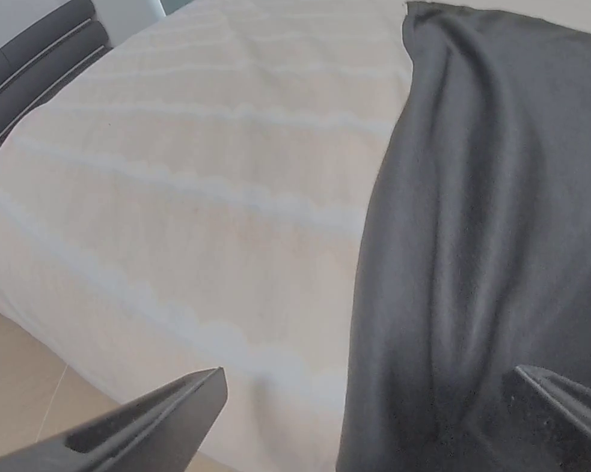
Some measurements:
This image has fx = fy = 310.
Is point (299, 181) less than 7.4 cm from the camera?
Options: Yes | No
No
depth of point (335, 89)
Options: 83.2 cm | 23.5 cm | 44.2 cm | 12.5 cm
23.5 cm
Point (376, 438) vs point (398, 30): is the first one nearer the camera?
Options: No | Yes
Yes
